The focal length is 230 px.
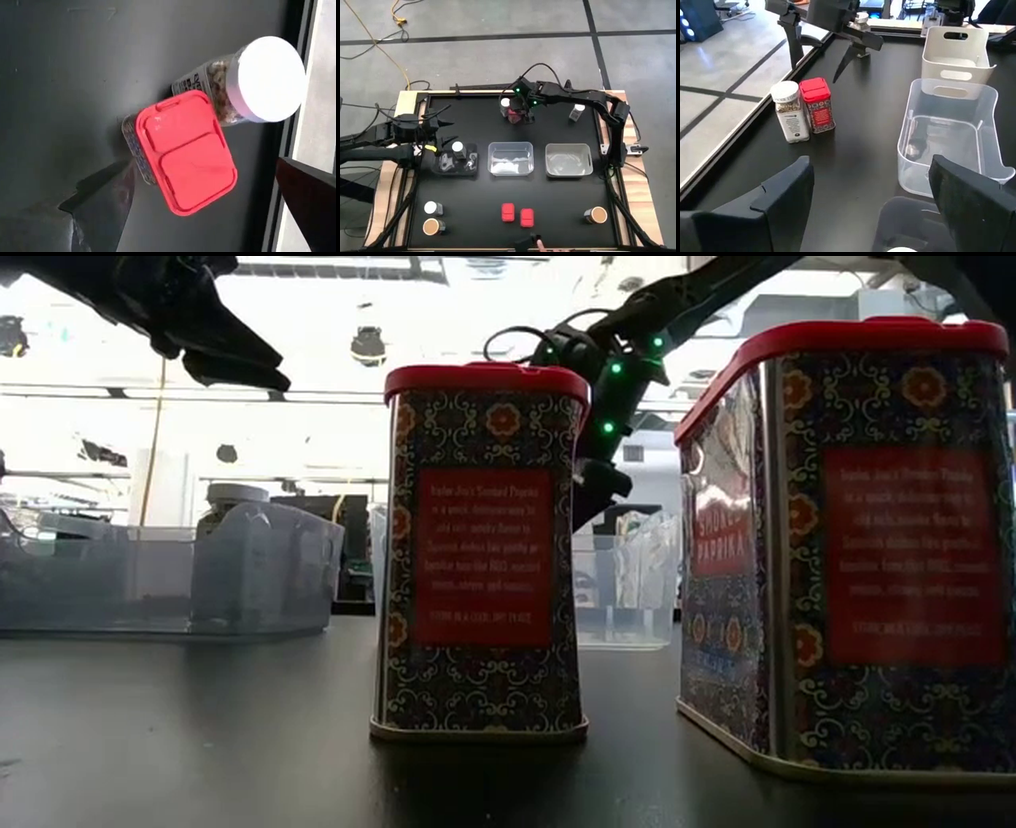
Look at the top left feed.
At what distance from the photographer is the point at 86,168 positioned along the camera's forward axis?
195 millimetres

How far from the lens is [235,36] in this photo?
0.781 feet

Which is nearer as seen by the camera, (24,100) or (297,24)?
(24,100)

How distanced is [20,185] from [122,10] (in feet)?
0.542

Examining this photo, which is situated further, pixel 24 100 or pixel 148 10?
pixel 148 10

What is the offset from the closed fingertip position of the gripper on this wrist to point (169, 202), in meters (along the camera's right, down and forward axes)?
(-0.021, 0.024, 0.023)

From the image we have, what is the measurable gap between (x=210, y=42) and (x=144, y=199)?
6.56 inches

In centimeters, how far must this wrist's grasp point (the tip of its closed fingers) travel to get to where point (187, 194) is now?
3.2

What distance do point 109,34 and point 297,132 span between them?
21.3 centimetres

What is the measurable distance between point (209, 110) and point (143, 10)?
130 millimetres

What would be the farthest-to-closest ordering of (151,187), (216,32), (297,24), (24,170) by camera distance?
(297,24) → (216,32) → (151,187) → (24,170)

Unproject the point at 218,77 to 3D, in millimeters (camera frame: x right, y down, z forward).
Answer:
(31, -30, 138)

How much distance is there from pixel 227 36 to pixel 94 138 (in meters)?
0.167

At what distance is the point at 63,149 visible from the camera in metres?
0.190

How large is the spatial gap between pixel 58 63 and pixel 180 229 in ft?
0.592

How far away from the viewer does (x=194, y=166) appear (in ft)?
0.435

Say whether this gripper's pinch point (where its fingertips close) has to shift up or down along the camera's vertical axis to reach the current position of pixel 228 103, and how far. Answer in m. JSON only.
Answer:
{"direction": "up", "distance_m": 0.033}

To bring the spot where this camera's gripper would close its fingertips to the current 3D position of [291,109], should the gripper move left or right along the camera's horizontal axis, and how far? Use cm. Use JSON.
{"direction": "right", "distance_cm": 4.3}

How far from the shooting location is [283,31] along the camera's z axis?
0.841 feet

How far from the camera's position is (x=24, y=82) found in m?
0.186

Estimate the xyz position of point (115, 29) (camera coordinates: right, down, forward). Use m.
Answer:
(-0.045, -0.085, 0.205)

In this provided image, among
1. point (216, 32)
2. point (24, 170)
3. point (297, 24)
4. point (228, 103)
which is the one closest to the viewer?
point (228, 103)

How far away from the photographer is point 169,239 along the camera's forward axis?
0.211 m

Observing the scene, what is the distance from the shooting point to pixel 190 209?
0.130 m

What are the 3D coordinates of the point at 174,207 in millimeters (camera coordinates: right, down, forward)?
(4, 47, 132)

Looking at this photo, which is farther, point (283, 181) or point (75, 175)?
point (75, 175)

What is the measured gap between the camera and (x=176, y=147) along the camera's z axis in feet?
0.437
